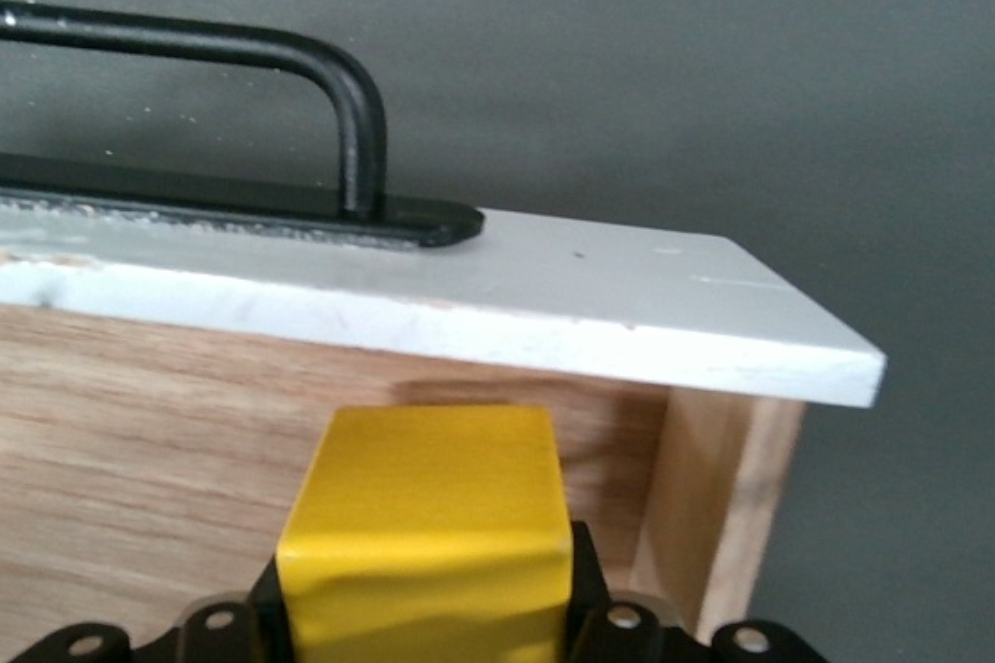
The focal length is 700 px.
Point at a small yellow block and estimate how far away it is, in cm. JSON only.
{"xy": [423, 556], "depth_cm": 11.0}
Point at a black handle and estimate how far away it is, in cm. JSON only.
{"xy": [328, 67], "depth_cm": 11.8}
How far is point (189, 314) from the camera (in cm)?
9.9
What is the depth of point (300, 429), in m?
0.178
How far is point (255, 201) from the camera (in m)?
0.123
